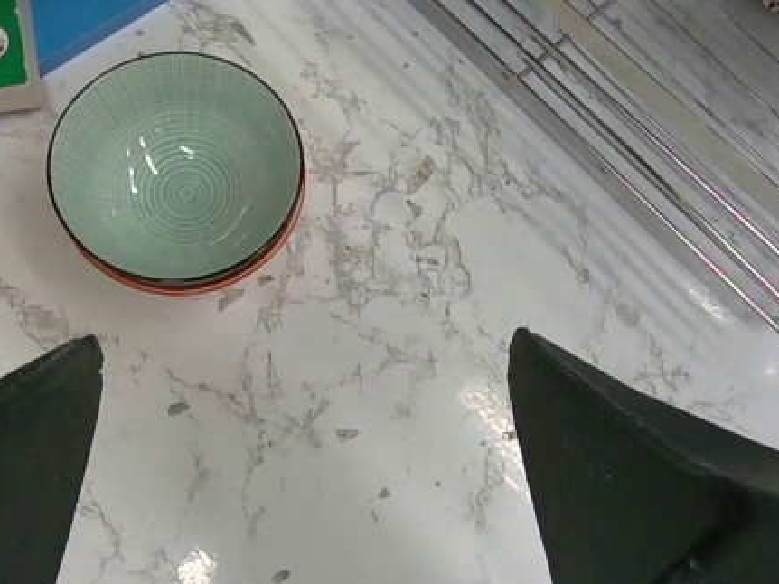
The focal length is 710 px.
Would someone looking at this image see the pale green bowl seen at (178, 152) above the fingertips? Yes.
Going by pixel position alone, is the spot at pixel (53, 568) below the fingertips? Yes.
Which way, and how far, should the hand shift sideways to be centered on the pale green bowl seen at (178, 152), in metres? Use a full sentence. To be in line with the pale green bowl seen at (178, 152), the fingertips should slide 0.066 m to the left.
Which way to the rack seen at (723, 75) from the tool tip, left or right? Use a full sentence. The rack seen at (723, 75) is positioned to the gripper's right.
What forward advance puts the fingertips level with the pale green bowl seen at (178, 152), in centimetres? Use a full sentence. Depth-wise, along the approach, the pale green bowl seen at (178, 152) lies in front of the fingers by 19.3 cm.
